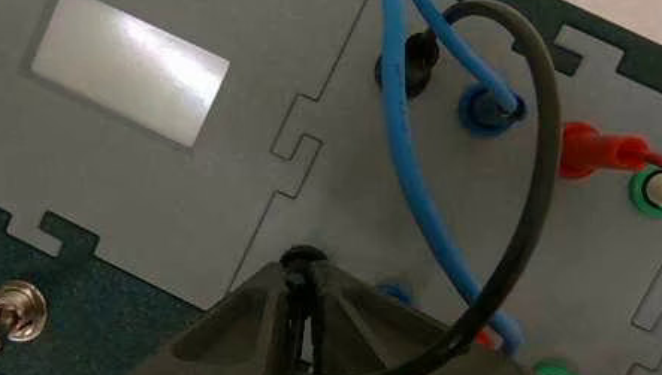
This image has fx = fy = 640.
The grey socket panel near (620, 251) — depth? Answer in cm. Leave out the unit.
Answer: 16.5
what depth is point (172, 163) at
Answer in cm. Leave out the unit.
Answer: 16.4
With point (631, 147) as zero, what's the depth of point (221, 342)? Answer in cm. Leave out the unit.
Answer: -4.0
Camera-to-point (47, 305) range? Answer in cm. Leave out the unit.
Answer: 16.7
